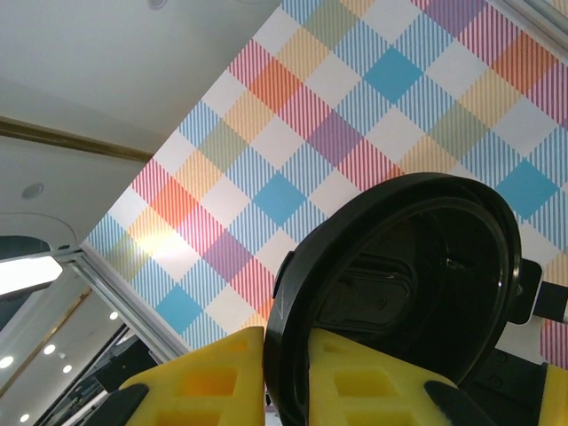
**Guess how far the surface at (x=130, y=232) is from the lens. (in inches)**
Its depth is about 32.7 inches.

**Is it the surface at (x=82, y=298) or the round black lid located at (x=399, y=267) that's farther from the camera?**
The farther one is the surface at (x=82, y=298).

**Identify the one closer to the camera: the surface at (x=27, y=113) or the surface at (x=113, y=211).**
Pretty sure it's the surface at (x=113, y=211).

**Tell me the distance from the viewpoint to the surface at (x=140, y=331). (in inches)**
Depth: 31.8 inches.

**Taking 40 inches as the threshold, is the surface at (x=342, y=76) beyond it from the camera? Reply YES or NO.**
NO

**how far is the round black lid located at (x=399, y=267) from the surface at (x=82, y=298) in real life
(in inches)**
About 189.7 inches, straight-line.

